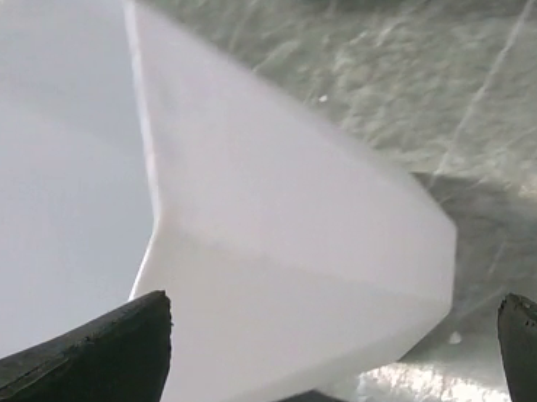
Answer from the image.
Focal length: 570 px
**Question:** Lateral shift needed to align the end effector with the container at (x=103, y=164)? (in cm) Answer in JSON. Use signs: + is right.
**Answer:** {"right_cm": -15.3}

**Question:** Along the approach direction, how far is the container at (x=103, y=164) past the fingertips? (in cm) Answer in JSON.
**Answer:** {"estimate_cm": 17.7}

